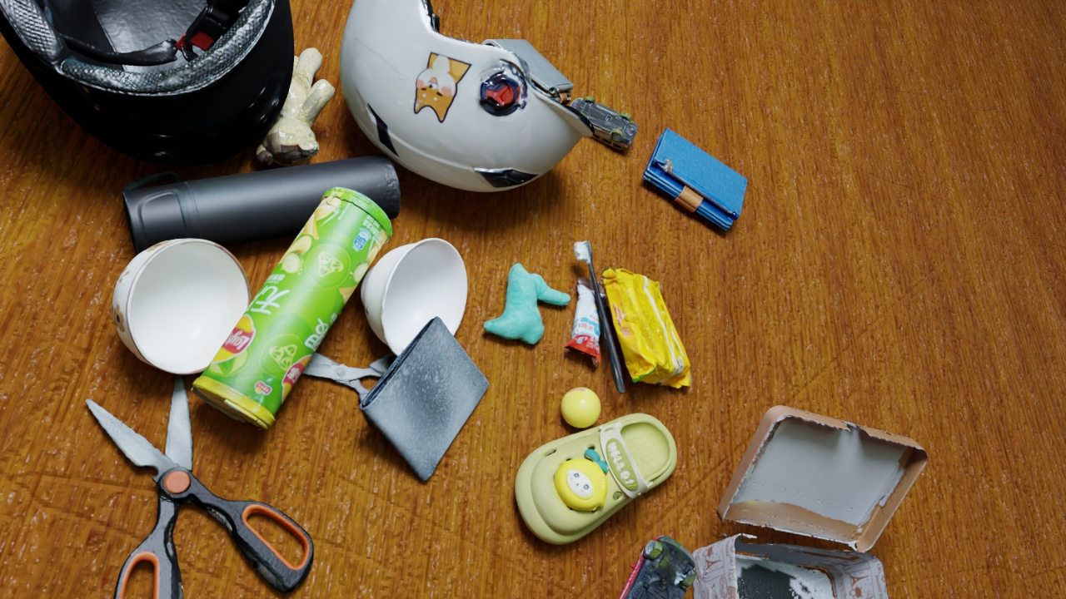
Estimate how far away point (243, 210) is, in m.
0.697
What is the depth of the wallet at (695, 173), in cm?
98.5
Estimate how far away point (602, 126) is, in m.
0.952
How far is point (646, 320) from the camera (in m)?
0.798
